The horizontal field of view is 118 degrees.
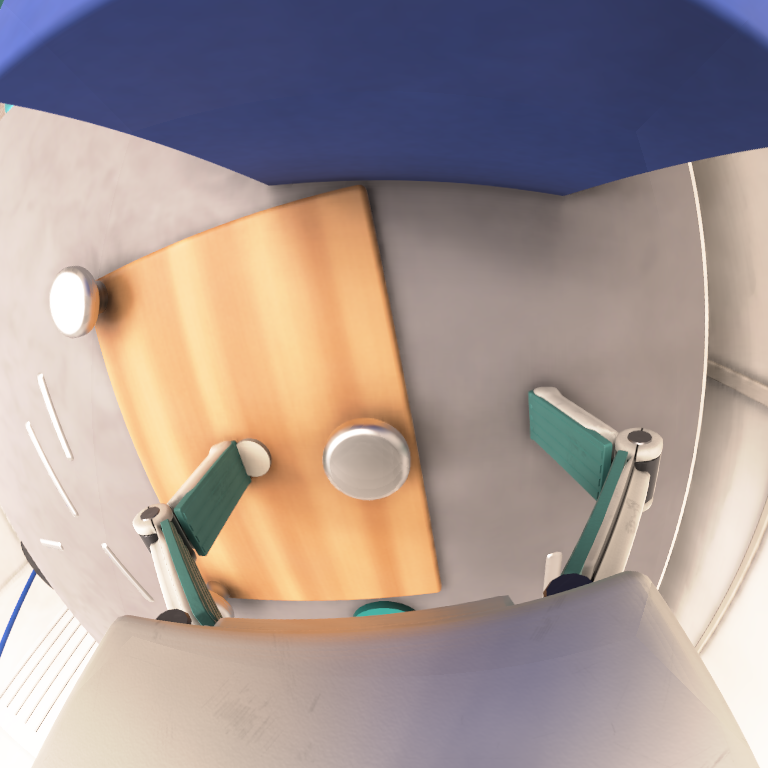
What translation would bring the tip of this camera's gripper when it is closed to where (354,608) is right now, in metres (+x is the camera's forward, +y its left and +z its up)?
(0.042, 0.020, -0.121)

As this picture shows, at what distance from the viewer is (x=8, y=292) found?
16.1cm

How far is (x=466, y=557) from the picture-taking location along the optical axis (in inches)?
7.59

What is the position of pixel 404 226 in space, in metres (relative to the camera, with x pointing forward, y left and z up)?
(0.143, -0.008, 0.064)

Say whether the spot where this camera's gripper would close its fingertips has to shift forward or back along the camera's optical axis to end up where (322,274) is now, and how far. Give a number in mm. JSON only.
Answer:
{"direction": "back", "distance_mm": 24}

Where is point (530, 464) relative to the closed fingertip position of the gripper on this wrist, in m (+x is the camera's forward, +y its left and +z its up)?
(0.002, -0.072, -0.015)

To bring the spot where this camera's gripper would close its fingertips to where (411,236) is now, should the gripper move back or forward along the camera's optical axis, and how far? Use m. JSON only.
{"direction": "back", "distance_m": 0.026}

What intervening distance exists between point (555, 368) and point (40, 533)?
448 millimetres

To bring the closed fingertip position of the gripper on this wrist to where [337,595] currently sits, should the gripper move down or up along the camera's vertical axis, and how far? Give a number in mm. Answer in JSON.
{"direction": "down", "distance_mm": 104}

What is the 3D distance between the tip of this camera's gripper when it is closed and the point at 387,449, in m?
0.029

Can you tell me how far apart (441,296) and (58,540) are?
382mm

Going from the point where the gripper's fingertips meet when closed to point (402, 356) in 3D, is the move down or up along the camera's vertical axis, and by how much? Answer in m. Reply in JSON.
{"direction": "up", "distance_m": 0.037}

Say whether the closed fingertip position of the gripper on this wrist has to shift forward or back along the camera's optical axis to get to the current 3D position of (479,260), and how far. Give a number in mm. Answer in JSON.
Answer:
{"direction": "back", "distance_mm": 25}

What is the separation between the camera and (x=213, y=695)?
1.38 inches

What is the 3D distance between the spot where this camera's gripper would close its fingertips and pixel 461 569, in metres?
0.097

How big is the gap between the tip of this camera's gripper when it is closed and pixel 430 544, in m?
0.066

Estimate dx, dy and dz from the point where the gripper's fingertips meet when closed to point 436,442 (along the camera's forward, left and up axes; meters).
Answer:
(0.001, -0.024, -0.002)

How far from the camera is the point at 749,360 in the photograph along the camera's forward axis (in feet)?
0.506

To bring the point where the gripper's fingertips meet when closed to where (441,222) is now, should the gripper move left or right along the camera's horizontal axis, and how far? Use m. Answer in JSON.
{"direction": "right", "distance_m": 0.023}

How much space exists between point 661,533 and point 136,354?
331 mm
